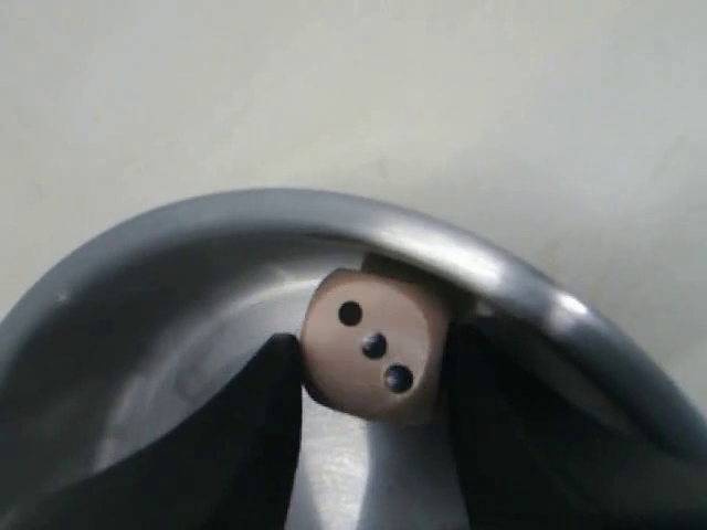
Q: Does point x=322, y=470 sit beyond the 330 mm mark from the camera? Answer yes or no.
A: no
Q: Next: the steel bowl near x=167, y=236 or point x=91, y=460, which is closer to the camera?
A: the steel bowl near x=167, y=236
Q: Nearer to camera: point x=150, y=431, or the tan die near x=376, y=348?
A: the tan die near x=376, y=348
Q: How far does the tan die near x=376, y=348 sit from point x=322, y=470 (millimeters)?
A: approx. 53 mm
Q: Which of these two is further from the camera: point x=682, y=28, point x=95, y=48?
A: point x=95, y=48
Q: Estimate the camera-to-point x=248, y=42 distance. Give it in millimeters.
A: approx. 158 mm
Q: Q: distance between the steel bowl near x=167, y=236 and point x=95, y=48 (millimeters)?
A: approx. 96 mm
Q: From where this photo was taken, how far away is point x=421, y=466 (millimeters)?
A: approx. 132 mm
